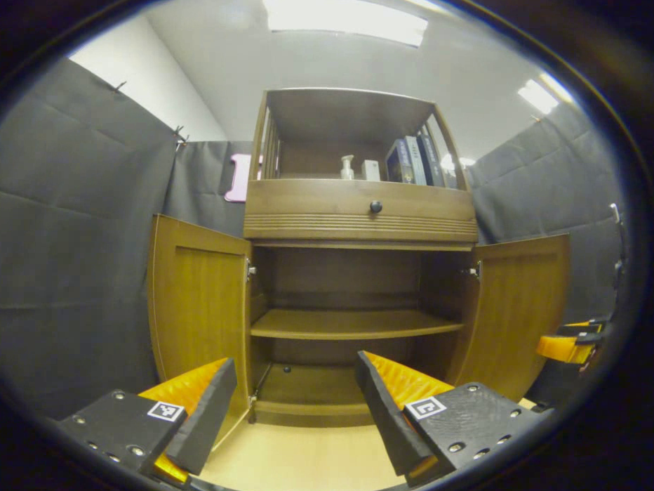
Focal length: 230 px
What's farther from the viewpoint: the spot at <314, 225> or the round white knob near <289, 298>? round white knob not found
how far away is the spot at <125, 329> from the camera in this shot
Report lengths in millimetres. 587mm
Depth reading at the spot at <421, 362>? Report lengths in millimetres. 700mm
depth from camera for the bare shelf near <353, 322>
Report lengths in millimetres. 588mm
